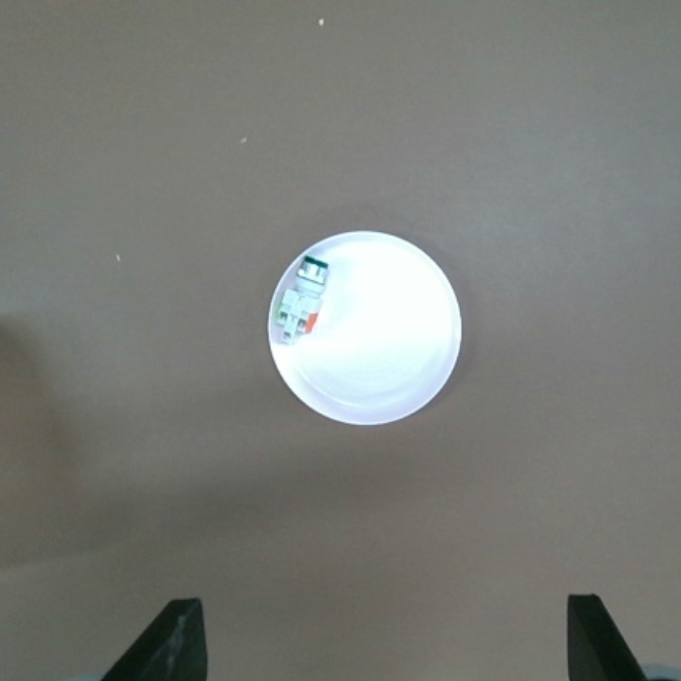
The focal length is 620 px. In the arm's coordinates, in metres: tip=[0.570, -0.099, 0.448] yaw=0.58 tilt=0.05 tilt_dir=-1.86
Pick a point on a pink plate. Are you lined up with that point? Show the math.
Pink plate: at (392, 342)
Where the gripper would land: (427, 379)
Offset right in the picture ≈ -0.034 m
Offset up in the picture ≈ 0.036 m
Picture right, in the arm's axes = (cos(yaw), sin(yaw)) = (cos(0.58), sin(0.58)) = (0.836, 0.548)
Picture up, in the arm's axes = (-sin(yaw), cos(yaw)) = (-0.548, 0.836)
Move = offset right × picture right + offset up × picture up = -0.034 × (0.836, 0.548) + 0.036 × (-0.548, 0.836) = (-0.048, 0.011) m
New position = tip + move = (0.570, -0.099) + (-0.048, 0.011) = (0.522, -0.088) m
Distance to move = √((-0.048)² + 0.011²) = 0.049 m
Lined up (within 0.02 m)? 0.049 ≥ 0.02, so no
